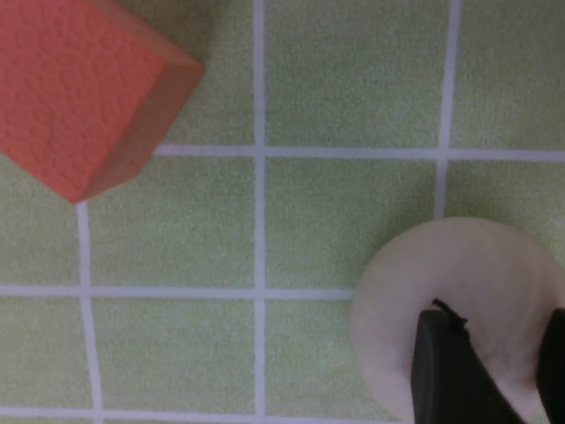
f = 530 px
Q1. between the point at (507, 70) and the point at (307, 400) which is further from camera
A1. the point at (307, 400)

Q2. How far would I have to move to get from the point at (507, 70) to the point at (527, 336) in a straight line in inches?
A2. 3 inches

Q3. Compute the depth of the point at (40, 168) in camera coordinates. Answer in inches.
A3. 4 inches

